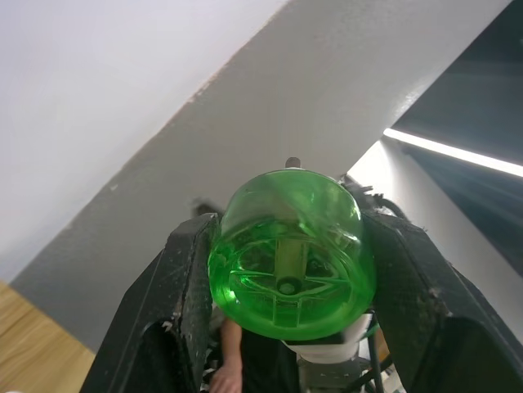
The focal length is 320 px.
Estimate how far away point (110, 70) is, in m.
0.355
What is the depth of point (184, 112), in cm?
68.3
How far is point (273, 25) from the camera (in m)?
0.692
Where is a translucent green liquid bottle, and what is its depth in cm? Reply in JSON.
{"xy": [291, 264], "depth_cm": 8.4}
